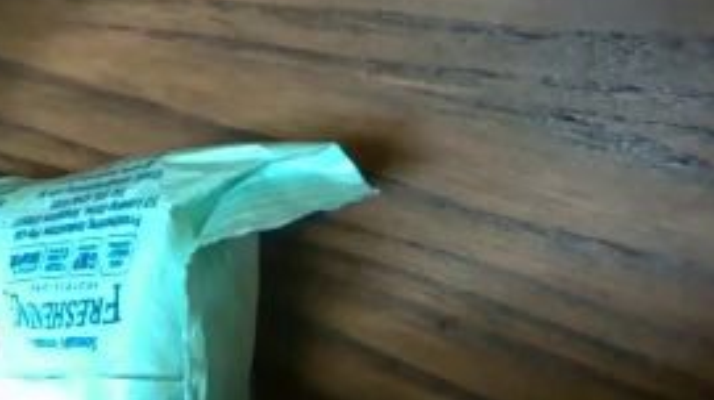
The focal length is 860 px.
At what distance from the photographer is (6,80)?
0.435 feet

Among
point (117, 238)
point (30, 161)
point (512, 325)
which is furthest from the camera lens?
point (30, 161)

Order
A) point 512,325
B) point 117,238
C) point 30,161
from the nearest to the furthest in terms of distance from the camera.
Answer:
1. point 117,238
2. point 512,325
3. point 30,161

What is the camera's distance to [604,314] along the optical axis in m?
0.102

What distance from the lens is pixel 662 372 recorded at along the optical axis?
101 mm

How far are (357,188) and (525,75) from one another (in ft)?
0.074

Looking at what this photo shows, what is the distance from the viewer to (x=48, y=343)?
0.303ft

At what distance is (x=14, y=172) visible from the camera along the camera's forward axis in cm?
13.5

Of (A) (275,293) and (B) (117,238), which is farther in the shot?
(A) (275,293)

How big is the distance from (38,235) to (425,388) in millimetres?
52

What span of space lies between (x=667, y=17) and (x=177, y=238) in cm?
5.5

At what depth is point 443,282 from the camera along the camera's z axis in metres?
0.109

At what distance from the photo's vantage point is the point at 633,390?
0.336 feet

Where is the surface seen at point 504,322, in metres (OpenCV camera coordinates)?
(0.017, 0.014, 0.107)

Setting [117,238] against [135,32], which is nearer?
[117,238]

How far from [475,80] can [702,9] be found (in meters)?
0.023

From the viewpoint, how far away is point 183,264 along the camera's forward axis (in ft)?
0.272

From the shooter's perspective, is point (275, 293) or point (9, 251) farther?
point (275, 293)

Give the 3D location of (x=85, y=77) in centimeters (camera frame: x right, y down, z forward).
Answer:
(-4.2, -1.9, 12.6)

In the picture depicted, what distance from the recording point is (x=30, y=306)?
92 millimetres

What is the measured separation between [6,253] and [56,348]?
0.044 feet

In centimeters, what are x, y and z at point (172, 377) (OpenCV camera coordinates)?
(-1.8, 1.7, 8.0)

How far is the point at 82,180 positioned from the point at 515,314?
0.174 ft
